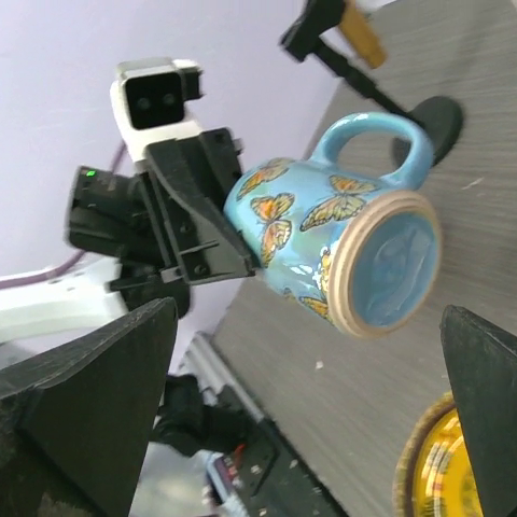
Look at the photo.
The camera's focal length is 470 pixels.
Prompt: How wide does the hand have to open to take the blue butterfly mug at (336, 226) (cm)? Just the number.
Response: 9.6

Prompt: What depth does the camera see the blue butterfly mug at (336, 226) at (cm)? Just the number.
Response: 22.3

